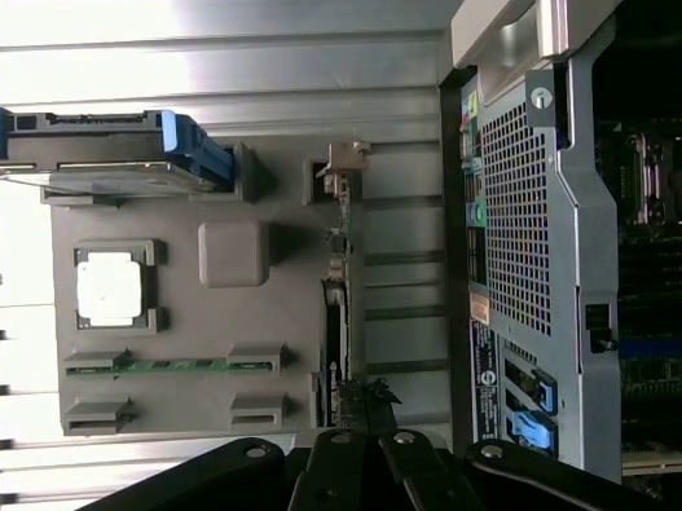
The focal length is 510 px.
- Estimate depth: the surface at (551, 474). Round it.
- 9 centimetres
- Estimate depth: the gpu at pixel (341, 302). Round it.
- 29 centimetres
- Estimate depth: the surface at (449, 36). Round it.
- 31 centimetres
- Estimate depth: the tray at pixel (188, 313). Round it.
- 36 centimetres
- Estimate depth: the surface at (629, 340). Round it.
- 35 centimetres
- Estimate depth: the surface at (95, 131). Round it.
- 20 centimetres
